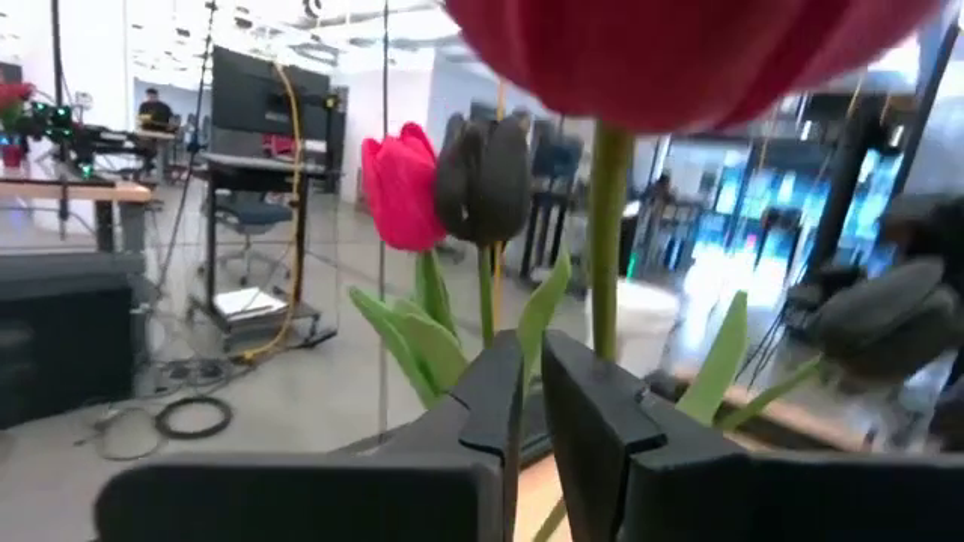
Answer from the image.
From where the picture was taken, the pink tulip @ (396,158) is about 0.178 metres away.
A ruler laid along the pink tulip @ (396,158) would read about 0.043 metres.
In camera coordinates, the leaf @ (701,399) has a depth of 0.199 metres.
